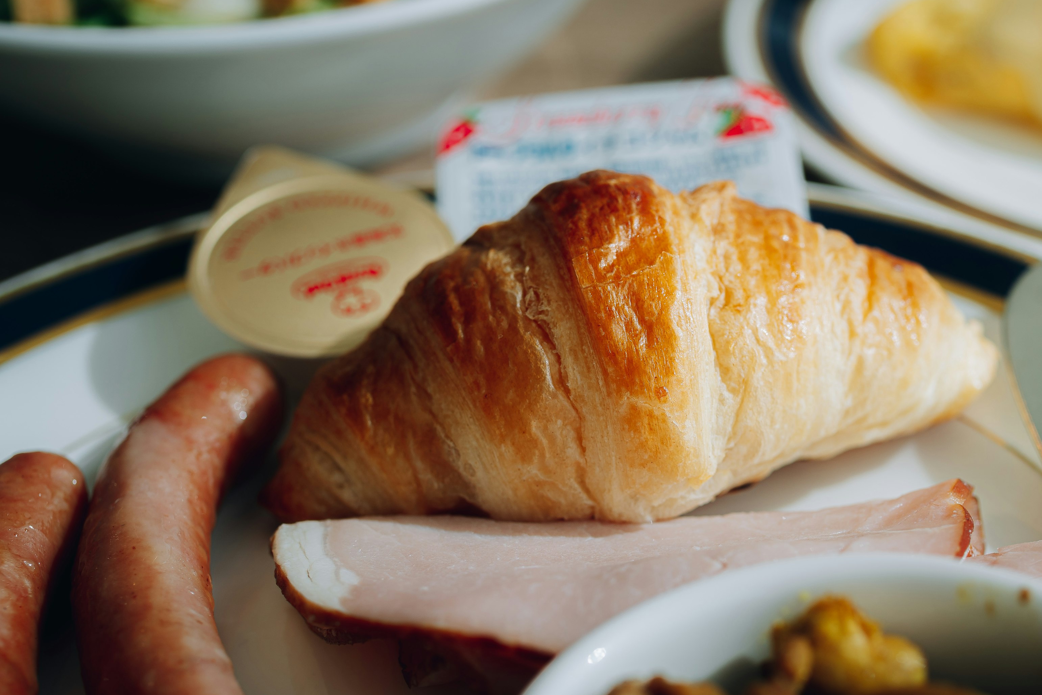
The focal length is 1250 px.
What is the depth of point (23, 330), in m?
0.21
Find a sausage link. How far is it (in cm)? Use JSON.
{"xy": [170, 580], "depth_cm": 15.8}
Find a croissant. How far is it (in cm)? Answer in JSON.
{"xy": [626, 363], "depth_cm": 17.0}
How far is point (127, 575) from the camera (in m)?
0.16
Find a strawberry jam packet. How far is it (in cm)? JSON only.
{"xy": [619, 143], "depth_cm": 24.1}
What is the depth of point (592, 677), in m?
0.13
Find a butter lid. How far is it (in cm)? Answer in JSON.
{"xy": [310, 253], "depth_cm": 21.6}
